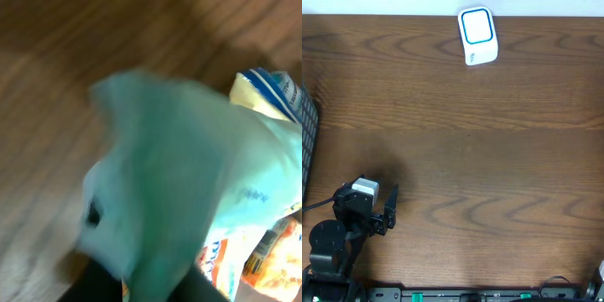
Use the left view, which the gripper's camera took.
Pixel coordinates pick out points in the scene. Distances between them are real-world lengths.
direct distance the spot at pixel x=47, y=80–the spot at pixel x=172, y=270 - 143 millimeters.
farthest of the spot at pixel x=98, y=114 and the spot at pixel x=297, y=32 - The spot at pixel x=297, y=32.
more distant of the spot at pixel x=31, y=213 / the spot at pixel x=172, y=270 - The spot at pixel x=31, y=213.
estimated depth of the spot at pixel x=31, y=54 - 160 millimeters.
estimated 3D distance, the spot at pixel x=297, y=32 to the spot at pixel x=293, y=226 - 174 millimeters.
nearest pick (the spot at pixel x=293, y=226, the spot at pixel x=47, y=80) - The spot at pixel x=47, y=80.
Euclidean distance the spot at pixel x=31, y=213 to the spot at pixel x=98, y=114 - 81 millimeters.
